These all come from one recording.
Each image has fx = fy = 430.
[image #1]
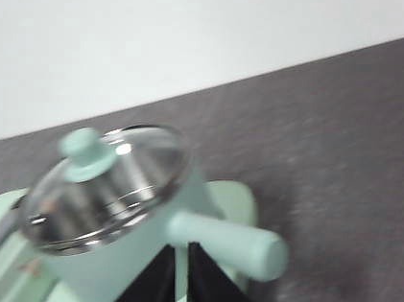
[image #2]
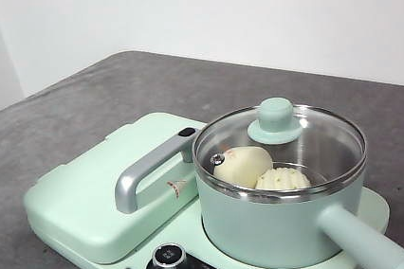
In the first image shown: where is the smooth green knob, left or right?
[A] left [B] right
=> [A]
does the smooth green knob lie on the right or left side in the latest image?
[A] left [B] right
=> [B]
